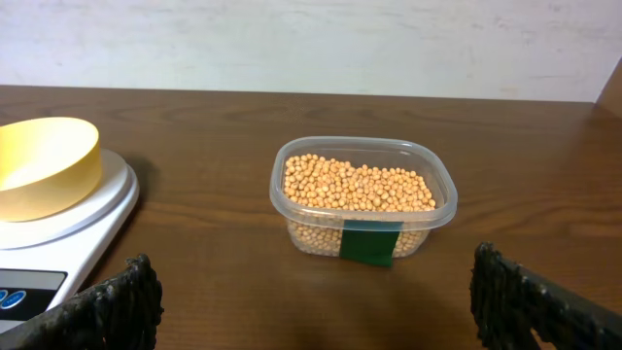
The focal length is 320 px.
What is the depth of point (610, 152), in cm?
46.0
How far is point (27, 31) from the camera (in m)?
0.540
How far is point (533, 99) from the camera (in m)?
0.605
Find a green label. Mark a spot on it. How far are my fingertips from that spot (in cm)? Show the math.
Where the fingertips would meet: pixel (307, 289), depth: about 9.5 cm
Green label: pixel (369, 244), depth: about 27.2 cm
Ahead = object depth - fingertip depth = 27.2 - 9.5 = 17.7 cm
Right of the fingertips: about 5.4 cm
Down from the fingertips: about 2.7 cm
Distance = sqrt(ahead^2 + right^2 + down^2) = sqrt(17.7^2 + 5.4^2 + 2.7^2) = 18.7 cm
